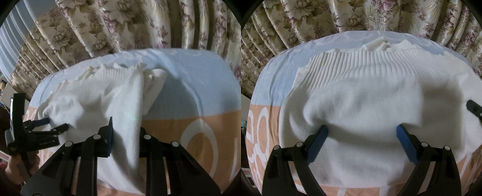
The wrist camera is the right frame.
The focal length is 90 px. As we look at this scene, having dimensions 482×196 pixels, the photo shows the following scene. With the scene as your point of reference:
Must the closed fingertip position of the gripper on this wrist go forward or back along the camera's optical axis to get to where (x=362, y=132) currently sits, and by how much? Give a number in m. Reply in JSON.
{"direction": "back", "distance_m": 0.018}

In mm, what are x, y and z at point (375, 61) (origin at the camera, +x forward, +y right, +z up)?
(157, 26, 68)

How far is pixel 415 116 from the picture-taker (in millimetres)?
113

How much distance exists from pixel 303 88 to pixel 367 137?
125 mm

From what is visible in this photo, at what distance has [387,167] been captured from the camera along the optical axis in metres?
0.10

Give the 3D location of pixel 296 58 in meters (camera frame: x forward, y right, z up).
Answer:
(0.206, -0.192, 0.118)

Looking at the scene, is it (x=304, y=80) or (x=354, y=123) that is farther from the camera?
(x=304, y=80)

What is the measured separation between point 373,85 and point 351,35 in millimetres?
195

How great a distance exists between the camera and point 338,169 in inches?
3.84

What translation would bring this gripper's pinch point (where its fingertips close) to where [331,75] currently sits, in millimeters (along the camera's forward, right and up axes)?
(19, -52, 76)

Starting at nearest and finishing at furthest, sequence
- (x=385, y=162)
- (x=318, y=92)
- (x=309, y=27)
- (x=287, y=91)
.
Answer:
(x=385, y=162)
(x=318, y=92)
(x=287, y=91)
(x=309, y=27)

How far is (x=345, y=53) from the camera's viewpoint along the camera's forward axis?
17.3 cm

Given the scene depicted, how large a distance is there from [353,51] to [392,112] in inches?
5.65

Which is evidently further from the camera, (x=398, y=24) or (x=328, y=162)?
(x=398, y=24)

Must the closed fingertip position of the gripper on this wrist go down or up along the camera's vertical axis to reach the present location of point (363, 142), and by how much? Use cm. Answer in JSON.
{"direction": "down", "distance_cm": 2.1}

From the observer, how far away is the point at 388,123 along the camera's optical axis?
11.4cm

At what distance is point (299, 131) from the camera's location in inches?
3.82

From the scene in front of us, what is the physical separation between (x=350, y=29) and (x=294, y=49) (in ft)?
1.00

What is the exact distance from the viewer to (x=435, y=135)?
0.339ft

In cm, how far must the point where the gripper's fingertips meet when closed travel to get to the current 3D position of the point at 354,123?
1.8

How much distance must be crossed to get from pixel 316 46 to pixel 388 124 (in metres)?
0.27

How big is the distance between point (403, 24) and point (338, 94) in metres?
0.51

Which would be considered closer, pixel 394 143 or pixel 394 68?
pixel 394 143

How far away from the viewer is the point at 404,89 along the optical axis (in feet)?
0.40

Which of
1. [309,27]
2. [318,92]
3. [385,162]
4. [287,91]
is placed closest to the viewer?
[385,162]

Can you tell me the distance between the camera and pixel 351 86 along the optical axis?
121 millimetres

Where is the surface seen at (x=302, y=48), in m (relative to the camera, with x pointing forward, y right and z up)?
(0.221, -0.188, 0.161)
